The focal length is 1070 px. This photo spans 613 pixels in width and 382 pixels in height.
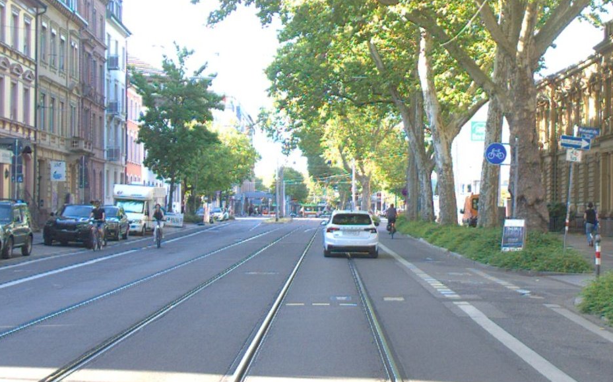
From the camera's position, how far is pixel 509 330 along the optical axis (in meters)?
13.5

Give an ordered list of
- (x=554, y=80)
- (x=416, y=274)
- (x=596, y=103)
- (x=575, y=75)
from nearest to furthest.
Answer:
(x=416, y=274)
(x=596, y=103)
(x=575, y=75)
(x=554, y=80)

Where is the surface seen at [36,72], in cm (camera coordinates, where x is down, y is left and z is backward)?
(-637, 1518, -6089)

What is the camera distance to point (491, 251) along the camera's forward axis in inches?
1190

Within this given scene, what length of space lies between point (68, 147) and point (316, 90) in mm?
16535

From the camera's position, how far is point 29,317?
14.8 m

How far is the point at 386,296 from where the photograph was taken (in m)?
18.1

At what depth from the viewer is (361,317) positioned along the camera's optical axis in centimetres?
1479

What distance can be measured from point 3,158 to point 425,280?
30787 mm

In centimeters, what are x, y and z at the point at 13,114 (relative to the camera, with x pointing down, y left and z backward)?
(-383, 1540, -5693)

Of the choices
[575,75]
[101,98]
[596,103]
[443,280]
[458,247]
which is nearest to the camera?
[443,280]

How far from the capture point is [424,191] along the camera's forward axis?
5999 cm

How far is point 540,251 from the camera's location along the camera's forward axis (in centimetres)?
2814

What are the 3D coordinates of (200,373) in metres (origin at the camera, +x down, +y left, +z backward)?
(1.59, 0.96, -9.77)

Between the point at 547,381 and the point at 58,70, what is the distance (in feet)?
195

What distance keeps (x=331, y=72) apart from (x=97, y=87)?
706 inches

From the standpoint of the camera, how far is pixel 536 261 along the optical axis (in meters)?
27.5

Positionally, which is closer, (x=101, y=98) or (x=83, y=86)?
(x=83, y=86)

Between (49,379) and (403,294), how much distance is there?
9927mm

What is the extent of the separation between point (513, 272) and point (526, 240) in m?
4.03

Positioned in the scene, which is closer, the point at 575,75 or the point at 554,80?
the point at 575,75

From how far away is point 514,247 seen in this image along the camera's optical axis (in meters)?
29.2

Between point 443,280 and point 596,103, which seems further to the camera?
point 596,103
